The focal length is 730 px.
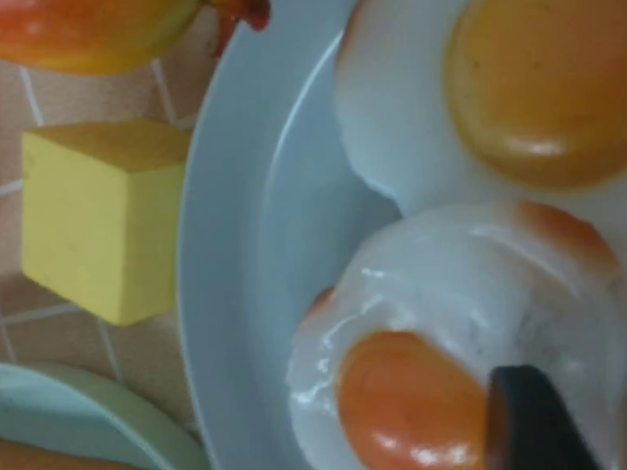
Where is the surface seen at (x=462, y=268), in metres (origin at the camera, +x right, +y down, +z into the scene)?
(0.024, 0.005, 0.119)

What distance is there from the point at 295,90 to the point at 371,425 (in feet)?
0.216

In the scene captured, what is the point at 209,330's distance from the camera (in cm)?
16.4

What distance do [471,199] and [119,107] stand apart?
0.331ft

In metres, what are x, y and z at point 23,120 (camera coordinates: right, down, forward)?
(-0.083, -0.033, 0.210)

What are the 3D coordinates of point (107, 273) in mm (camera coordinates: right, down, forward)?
(-43, 8, 153)

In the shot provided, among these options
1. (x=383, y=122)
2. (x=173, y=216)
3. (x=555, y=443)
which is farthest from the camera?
(x=173, y=216)

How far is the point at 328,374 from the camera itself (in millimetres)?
140

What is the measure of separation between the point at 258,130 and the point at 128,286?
0.043m

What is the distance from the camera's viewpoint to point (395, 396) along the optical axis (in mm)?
127

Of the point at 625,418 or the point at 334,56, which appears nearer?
the point at 625,418

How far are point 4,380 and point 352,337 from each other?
0.139 m

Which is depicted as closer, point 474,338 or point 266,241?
point 474,338

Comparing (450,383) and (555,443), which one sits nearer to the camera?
(555,443)

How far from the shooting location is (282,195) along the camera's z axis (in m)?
0.156

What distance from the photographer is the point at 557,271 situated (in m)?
0.113

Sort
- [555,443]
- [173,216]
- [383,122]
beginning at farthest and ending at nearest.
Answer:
[173,216] → [383,122] → [555,443]

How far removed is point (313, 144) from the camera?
14.9 centimetres

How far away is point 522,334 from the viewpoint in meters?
0.114

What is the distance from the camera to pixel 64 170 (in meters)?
0.153

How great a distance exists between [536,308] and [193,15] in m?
0.078

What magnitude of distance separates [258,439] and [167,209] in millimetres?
59

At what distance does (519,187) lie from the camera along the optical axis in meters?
0.124
